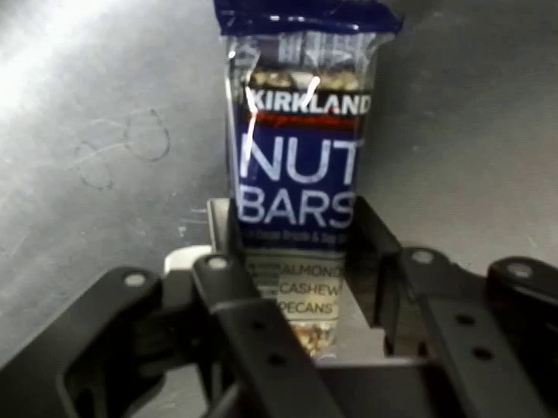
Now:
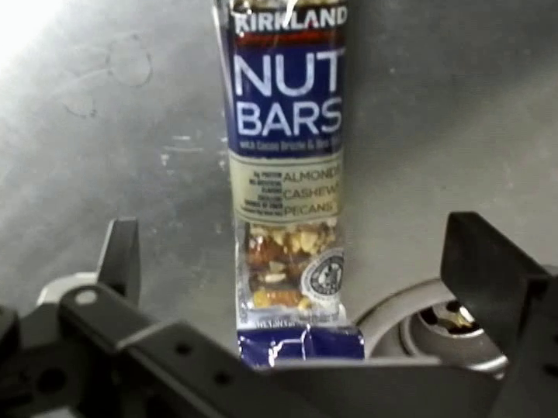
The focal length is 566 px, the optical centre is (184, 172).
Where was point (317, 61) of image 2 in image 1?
[334, 149]
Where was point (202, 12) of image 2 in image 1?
[217, 83]
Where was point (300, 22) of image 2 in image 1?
[320, 106]
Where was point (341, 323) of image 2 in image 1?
hidden
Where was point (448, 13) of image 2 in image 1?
[472, 94]
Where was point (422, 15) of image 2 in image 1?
[445, 95]
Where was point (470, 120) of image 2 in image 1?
[496, 198]
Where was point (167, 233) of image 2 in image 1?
hidden
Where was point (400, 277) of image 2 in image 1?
hidden
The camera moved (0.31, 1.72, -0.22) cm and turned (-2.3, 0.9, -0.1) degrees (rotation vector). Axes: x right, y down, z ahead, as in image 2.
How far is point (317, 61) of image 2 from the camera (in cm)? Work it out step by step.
In image 1: (334, 149)
Lens distortion: small
Corrected for the turn = (334, 149) rotated by (2.3, -0.9, 0.1) degrees = (325, 127)
Shift in y = 127 − 61 = 66 px
Pixels from centre = 127 − 172 = -45 px
Depth = (focal length × move down − pixels from centre × move ahead) ÷ shift = (566 × 1.72 − (-45) × (-0.22)) ÷ 66 = (973.52 − 9.9) ÷ 66 = 963.62 ÷ 66 = 14.6 cm
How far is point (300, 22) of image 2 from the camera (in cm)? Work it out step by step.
In image 1: (320, 106)
Lens distortion: small
Corrected for the turn = (320, 106) rotated by (2.3, -0.9, 0.1) degrees = (311, 83)
Shift in y = 83 − 22 = 61 px
Pixels from centre = 83 − 172 = -89 px
Depth = (focal length × move down − pixels from centre × move ahead) ÷ shift = (566 × 1.72 − (-89) × (-0.22)) ÷ 61 = (973.52 − 19.58) ÷ 61 = 953.94 ÷ 61 = 15.6 cm
